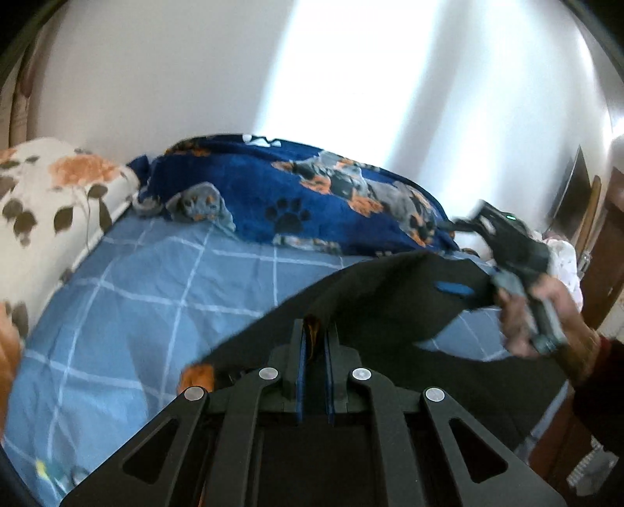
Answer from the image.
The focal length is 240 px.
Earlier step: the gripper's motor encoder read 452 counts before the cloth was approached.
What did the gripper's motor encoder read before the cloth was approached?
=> It read 452 counts.
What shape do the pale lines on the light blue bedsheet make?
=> The lines cross to make a grid of squares or rectangles.
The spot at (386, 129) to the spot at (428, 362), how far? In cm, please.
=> about 55.2 centimetres
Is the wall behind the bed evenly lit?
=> No, a bright patch of light falls on part of the wall while other parts are in shade.
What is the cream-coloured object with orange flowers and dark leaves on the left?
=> It looks like a pillow with a floral cover.
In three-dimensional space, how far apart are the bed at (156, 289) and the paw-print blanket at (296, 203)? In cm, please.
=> about 27.0 centimetres
